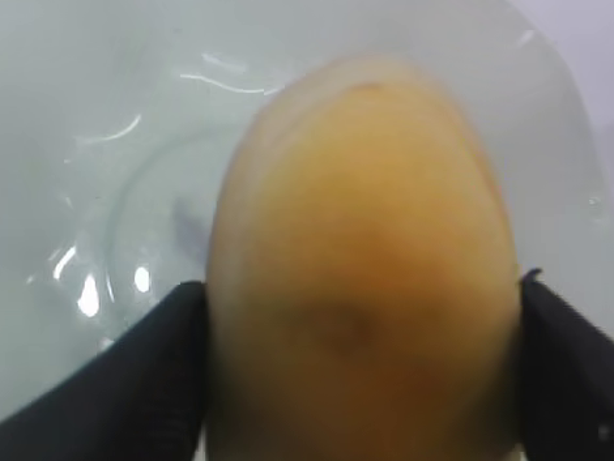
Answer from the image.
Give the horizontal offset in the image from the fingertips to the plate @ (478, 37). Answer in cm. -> right: 4.0 centimeters
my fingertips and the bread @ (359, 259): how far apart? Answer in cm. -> 2.7 centimeters
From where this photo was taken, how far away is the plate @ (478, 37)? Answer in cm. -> 20.9 centimeters
